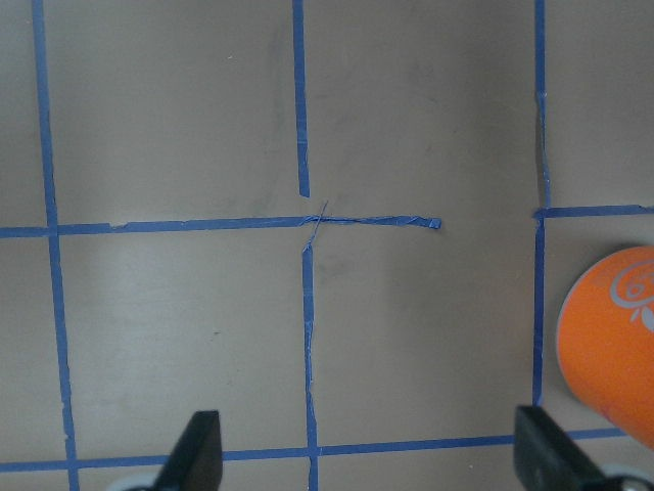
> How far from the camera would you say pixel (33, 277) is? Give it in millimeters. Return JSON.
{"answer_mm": 458}
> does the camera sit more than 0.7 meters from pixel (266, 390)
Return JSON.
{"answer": false}
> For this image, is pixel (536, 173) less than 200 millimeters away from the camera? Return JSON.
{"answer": false}
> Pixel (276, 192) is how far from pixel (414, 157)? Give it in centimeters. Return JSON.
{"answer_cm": 14.0}
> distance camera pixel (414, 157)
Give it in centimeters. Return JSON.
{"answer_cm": 46.5}
